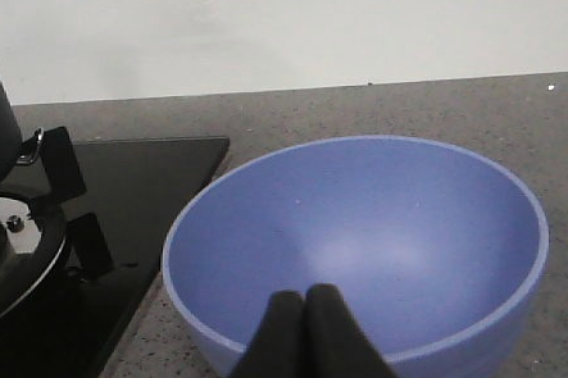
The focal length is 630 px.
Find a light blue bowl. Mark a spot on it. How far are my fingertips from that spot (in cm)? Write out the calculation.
Where the fingertips would meet: at (311, 335), depth: about 11.7 cm
Light blue bowl: at (428, 236), depth: about 30.7 cm
Forward = object depth - fingertip depth = 30.7 - 11.7 = 19.0 cm
Right of the fingertips: about 5.9 cm
Down from the fingertips: about 0.3 cm
Total distance = sqrt(forward^2 + right^2 + down^2) = sqrt(19.0^2 + 5.9^2 + 0.3^2) = 19.9 cm
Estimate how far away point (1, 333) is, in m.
0.32
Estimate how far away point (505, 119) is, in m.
0.47
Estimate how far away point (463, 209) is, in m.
0.29
